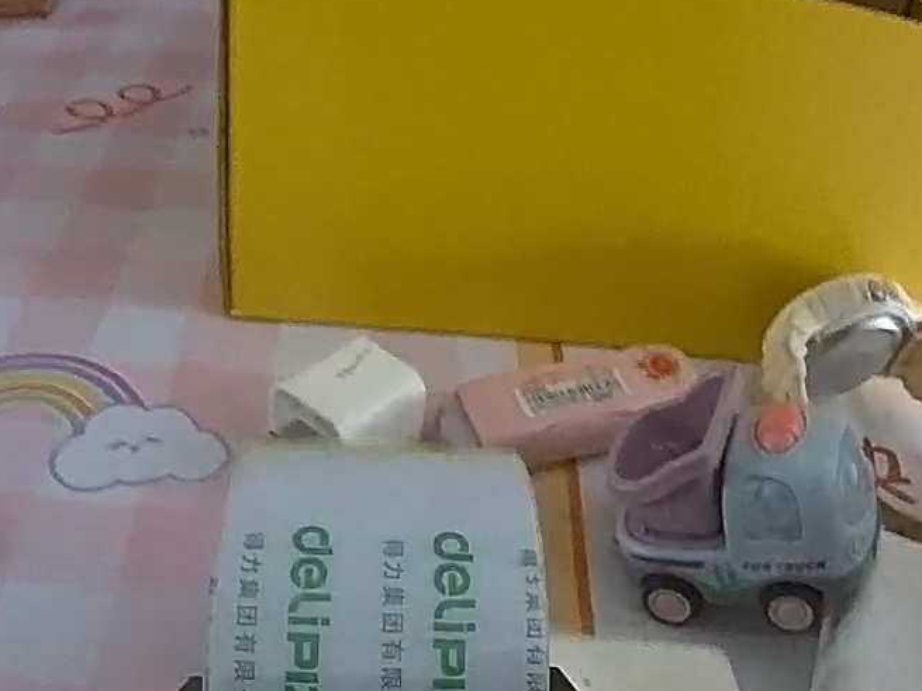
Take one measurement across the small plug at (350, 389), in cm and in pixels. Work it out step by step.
Actual span ≈ 3.7 cm
Endpoints: (272, 389), (427, 389)
Apparent span = 427 - 272 = 155 px
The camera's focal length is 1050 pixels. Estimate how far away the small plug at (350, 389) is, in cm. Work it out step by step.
Distance = focal length * actual span / apparent span = 1050 * 3.7 / 155 = 25.1 cm
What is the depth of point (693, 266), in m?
0.292
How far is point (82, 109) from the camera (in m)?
0.393
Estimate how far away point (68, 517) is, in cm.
24.6
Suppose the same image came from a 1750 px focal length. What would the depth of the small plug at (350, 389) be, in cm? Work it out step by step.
Distance = focal length * actual span / apparent span = 1750 * 3.7 / 155 = 41.8 cm
